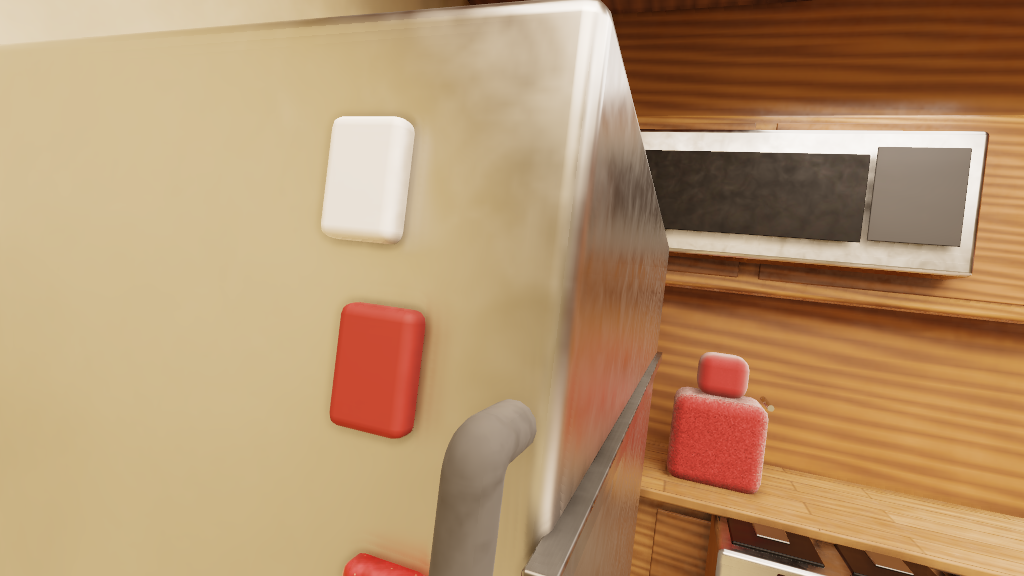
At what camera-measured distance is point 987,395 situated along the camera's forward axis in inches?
80.61

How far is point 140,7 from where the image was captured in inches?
45.62

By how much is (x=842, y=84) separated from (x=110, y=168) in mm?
2722

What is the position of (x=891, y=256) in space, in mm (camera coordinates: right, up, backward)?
(1412, 117, -1839)

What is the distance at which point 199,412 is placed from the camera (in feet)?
1.518

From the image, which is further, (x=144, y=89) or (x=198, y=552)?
(x=144, y=89)

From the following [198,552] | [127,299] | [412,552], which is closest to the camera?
[412,552]

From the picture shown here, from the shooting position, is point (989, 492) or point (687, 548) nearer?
point (687, 548)

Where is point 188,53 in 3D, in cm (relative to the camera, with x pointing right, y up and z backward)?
(-31.7, 23.0, -48.4)

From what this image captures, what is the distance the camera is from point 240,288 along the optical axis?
17.77 inches

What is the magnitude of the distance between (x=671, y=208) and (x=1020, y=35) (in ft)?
5.308

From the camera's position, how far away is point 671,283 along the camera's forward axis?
7.415 ft

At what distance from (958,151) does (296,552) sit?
7.591 feet

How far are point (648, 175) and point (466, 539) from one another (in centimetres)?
65.1

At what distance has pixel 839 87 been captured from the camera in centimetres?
226.2

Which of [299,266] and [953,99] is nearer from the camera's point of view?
[299,266]

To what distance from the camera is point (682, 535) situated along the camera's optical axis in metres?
1.873

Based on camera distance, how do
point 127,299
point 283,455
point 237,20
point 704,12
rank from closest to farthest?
point 283,455
point 127,299
point 237,20
point 704,12

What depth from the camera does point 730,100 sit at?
2.412 meters

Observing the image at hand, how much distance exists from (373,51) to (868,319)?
8.149 feet

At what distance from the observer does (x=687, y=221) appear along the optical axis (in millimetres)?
2033

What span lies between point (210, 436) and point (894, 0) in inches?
118.13

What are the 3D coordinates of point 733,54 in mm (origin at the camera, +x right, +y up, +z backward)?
(1083, 1141, -2415)
